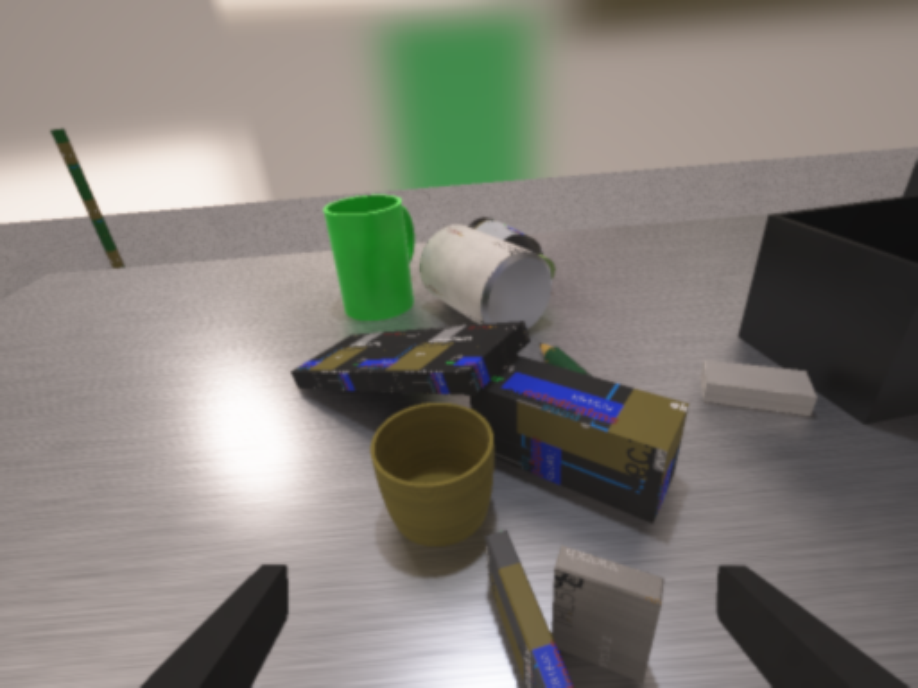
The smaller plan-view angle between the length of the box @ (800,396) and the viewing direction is 68°.
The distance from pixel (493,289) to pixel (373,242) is 0.121 meters.
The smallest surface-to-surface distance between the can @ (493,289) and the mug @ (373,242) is 0.013 meters.
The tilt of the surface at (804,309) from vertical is 0°.
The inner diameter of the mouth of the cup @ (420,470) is 0.057 meters.
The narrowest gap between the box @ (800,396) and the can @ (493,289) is 0.132 meters.
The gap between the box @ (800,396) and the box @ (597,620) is 0.181 meters.
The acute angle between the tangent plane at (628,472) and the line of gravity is 0°.
